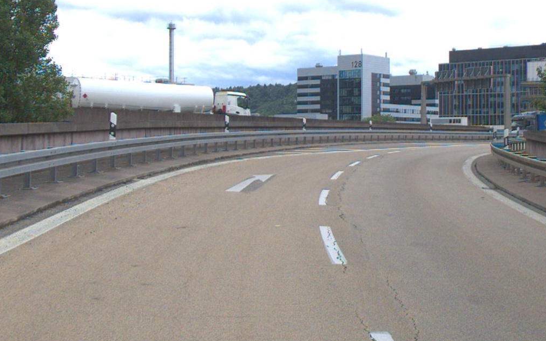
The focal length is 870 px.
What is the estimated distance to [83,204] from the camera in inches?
535

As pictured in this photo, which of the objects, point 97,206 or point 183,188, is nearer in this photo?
point 97,206

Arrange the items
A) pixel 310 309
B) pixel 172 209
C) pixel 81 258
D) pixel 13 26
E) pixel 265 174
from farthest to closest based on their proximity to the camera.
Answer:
1. pixel 13 26
2. pixel 265 174
3. pixel 172 209
4. pixel 81 258
5. pixel 310 309

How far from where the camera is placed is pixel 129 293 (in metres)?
7.44

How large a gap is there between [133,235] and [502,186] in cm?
1234

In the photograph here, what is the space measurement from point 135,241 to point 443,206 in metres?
7.26

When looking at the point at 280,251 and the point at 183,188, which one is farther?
the point at 183,188

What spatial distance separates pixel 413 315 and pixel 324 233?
472 cm

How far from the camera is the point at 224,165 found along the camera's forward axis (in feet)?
80.3

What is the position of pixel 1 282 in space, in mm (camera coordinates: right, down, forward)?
(-2315, 909, 7689)

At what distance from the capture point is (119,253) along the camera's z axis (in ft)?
30.7

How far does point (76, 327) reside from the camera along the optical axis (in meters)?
6.30

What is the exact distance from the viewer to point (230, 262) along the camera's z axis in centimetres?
901

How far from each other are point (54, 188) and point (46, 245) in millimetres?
5640

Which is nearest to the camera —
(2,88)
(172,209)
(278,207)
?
(172,209)

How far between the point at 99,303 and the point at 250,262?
235 centimetres

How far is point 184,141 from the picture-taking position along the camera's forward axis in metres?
25.2

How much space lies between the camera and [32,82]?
103 ft

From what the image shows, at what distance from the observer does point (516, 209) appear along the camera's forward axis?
15.4 meters

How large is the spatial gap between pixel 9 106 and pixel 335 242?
22318 mm

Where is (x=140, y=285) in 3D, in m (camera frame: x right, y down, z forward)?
(-1.14, 0.95, 7.76)

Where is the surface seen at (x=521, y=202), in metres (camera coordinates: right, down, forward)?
(4.88, 0.60, 17.06)

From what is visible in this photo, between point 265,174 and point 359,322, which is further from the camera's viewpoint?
point 265,174
